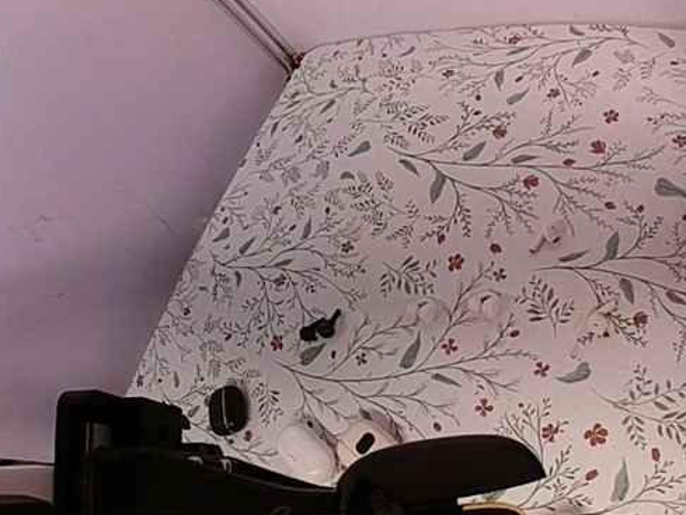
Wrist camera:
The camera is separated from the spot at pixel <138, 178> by 65 centimetres.
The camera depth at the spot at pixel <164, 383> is 58 centimetres.
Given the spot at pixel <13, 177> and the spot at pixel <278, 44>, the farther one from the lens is the spot at pixel <278, 44>.
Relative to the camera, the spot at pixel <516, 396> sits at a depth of 35 centimetres.
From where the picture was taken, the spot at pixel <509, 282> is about 39 centimetres away.
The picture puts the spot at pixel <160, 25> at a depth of 63 centimetres.
